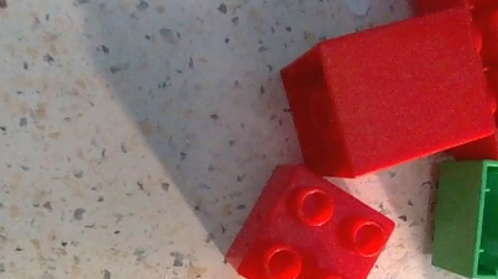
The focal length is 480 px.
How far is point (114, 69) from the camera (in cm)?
12.9
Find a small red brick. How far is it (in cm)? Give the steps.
Location: (312, 245)
Edge pixels: (252, 208), (367, 273)
Size in pixels = sqrt((367 - 252)^2 + (273 - 208)^2) = 132 px
Real size: about 3.5 cm
Depth = focal length * real size / size in pixels = 480 * 3.5 / 132 = 12.7 cm
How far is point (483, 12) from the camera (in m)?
0.128
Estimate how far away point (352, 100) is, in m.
0.109
